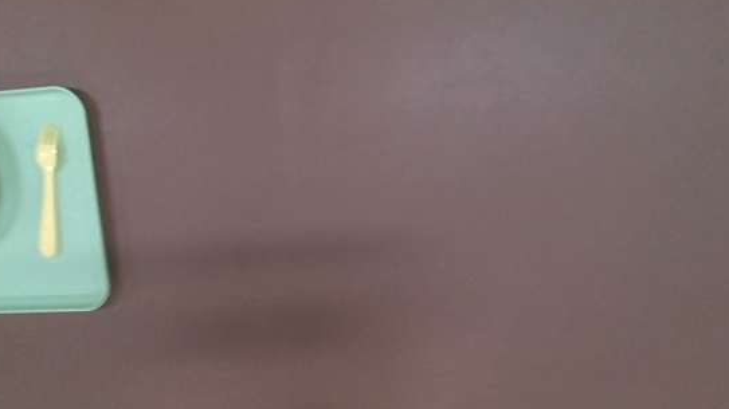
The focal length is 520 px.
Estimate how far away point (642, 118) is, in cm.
51.5
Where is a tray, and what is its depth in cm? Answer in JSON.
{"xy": [2, 275], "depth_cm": 64.2}
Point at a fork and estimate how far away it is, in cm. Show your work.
Position in the image: (47, 144)
Opposite edges: (46, 256), (47, 125)
Span in the image = √((47 - 46)² + (256 - 125)²) = 131 px
Real span ≈ 15.7 cm
Distance from the camera = focal length · real span / span in the image = 520 · 15.7 / 131 = 62.3 cm
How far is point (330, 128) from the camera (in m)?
0.558
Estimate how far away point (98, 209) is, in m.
0.609
